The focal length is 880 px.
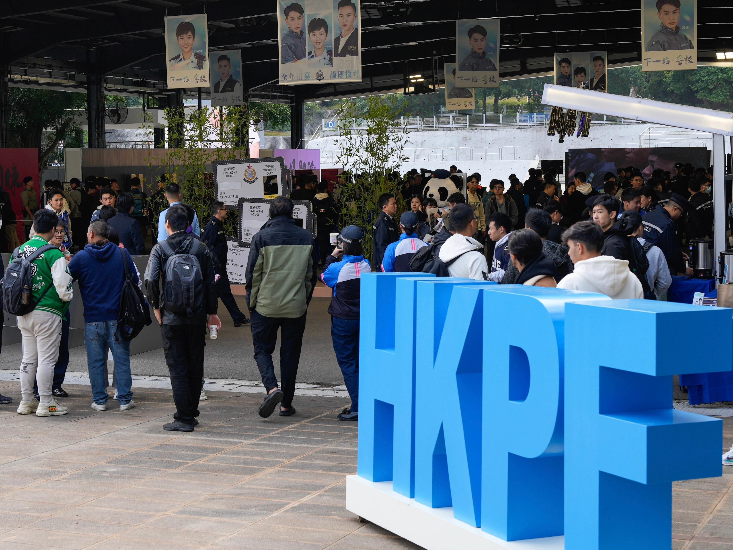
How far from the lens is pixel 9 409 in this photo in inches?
268

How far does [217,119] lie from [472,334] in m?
9.48

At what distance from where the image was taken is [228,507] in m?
4.46

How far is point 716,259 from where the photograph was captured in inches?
291

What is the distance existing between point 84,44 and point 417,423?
2122 cm

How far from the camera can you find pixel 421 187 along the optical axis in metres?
16.3

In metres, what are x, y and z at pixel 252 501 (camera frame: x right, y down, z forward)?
(-0.59, 1.17, 4.56)

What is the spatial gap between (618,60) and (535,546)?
25.6 metres

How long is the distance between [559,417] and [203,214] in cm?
914

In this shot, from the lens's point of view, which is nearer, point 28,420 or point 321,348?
point 28,420

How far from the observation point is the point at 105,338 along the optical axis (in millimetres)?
6716

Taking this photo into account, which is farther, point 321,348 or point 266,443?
point 321,348

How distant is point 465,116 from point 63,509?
163 feet

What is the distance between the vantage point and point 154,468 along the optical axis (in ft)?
17.1

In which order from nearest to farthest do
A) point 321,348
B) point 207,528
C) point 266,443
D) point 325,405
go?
point 207,528
point 266,443
point 325,405
point 321,348

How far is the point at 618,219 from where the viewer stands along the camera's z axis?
644 cm

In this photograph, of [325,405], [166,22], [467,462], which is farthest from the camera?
[166,22]

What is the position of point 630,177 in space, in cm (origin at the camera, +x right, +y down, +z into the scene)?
(486, -179, 1630)

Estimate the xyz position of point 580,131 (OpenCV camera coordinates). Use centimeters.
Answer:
(486, -327, 2017)

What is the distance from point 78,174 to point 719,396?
18.1m

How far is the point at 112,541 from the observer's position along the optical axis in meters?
3.97

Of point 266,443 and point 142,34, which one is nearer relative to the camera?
point 266,443

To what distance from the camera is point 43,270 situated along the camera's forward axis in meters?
6.40
